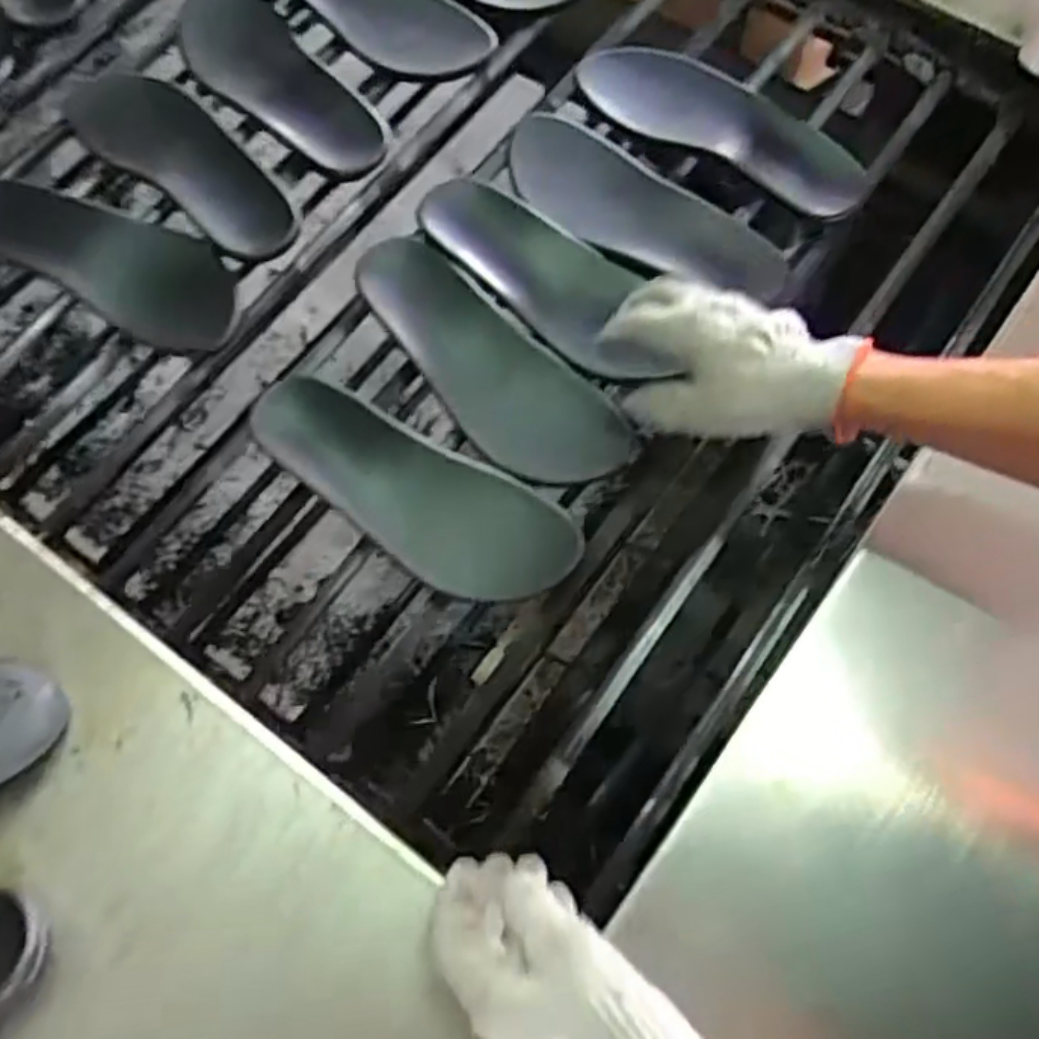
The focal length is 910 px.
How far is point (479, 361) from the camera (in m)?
0.650
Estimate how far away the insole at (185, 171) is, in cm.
73.9
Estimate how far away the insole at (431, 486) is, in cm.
61.8
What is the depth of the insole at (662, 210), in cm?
70.1
